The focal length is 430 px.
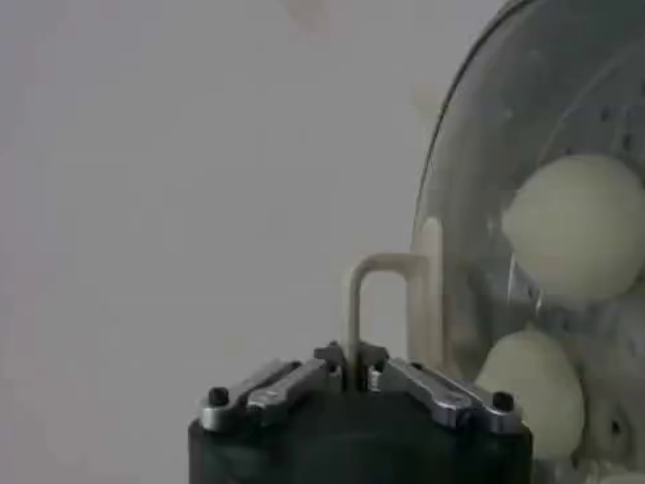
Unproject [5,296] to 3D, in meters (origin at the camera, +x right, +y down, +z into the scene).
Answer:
(-0.367, 0.063, 0.502)

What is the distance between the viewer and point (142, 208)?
522mm

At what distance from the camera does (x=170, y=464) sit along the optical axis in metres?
0.473

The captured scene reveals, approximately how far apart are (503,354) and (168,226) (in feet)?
1.320

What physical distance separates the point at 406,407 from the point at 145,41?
0.577m

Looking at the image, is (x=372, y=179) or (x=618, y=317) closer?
(x=618, y=317)

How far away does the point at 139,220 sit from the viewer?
520 millimetres

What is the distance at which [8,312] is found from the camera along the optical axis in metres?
0.500

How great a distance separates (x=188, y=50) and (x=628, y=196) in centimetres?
52.2

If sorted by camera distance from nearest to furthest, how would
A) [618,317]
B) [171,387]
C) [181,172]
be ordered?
[618,317] < [171,387] < [181,172]

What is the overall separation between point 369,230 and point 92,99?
382mm

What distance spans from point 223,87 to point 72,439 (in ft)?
1.461

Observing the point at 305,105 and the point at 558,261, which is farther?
the point at 305,105

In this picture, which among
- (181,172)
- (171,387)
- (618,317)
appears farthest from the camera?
(181,172)

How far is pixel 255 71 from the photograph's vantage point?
1.805 feet

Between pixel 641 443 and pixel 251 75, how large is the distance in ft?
1.714

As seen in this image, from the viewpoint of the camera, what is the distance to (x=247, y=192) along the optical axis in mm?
527

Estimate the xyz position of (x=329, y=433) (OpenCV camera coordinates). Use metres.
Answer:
(0.002, 0.054, 0.123)

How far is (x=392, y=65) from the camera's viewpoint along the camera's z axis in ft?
1.819

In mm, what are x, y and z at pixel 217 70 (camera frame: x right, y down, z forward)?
(-133, -217, 549)

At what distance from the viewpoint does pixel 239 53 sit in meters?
0.554

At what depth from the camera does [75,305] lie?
0.503 metres
